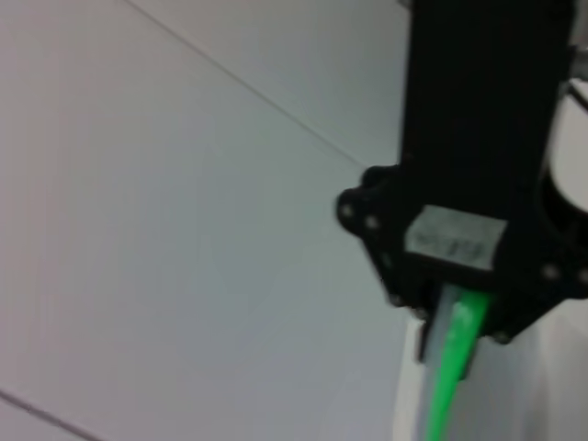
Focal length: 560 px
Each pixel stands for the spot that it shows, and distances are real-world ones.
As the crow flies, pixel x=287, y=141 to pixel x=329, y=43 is 5.1 inches.
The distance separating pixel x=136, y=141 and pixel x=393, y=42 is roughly 12.2 inches.
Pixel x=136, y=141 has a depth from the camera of 15.6 inches.
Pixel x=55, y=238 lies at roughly 13.6 inches from the camera.
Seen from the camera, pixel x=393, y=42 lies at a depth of 22.8 inches.
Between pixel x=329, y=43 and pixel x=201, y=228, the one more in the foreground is pixel x=201, y=228.
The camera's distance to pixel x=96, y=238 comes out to 14.0 inches.
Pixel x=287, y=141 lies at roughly 18.4 inches from the camera.
